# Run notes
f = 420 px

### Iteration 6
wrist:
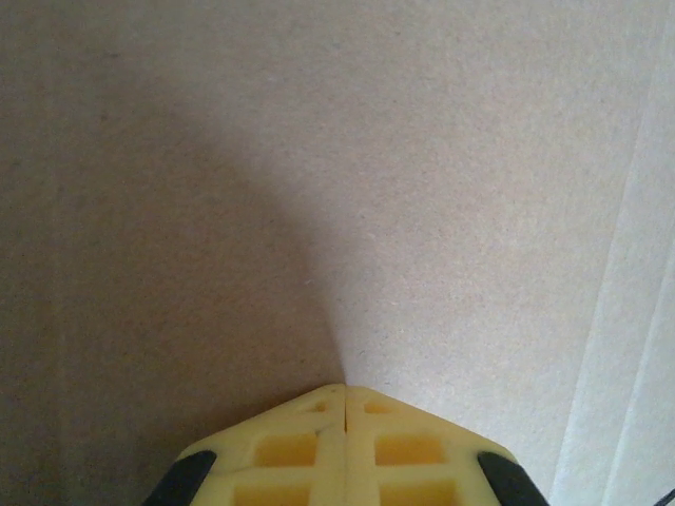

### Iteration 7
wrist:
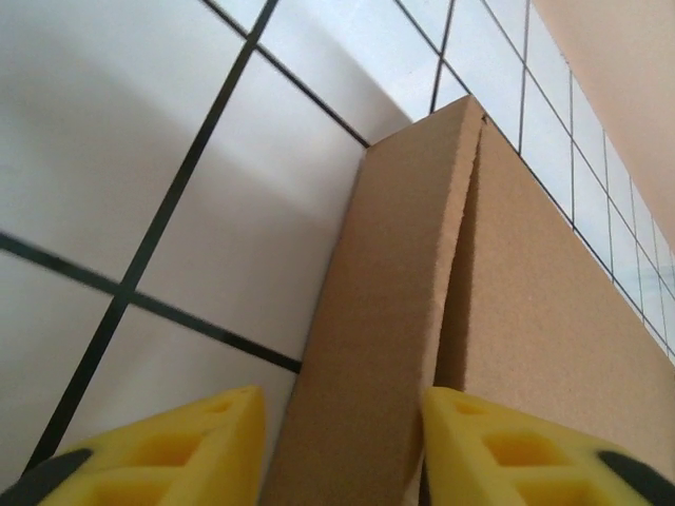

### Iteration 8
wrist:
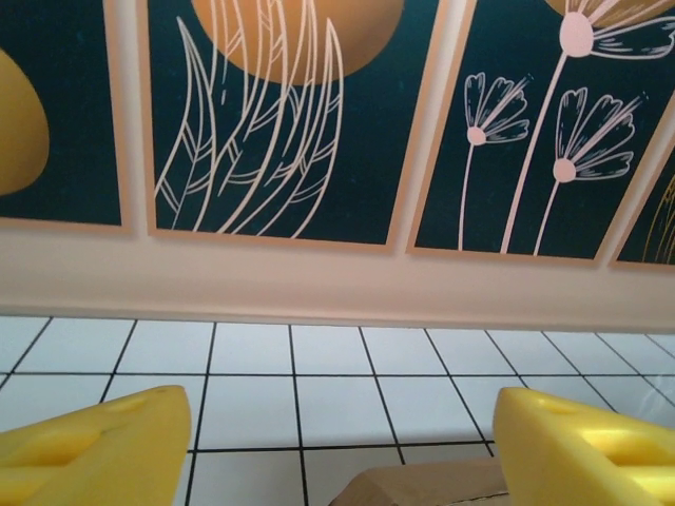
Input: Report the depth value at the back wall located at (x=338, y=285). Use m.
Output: 0.609 m.
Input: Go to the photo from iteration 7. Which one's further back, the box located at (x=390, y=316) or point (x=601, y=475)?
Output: The box located at (x=390, y=316).
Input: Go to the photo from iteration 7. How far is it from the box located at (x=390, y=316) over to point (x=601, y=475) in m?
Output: 0.064 m.
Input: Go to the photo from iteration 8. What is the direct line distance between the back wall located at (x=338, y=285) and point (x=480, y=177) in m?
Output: 0.248 m.
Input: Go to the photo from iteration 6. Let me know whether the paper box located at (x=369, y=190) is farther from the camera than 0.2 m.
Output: No.
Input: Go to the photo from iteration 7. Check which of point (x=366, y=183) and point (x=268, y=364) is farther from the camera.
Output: Point (x=366, y=183).
